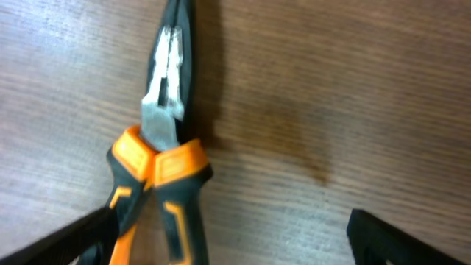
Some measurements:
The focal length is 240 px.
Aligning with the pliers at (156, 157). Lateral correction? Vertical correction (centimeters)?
Translate 2.9 centimetres left and 2.4 centimetres up.
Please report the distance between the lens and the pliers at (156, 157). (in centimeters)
Approximately 9.1 centimetres.
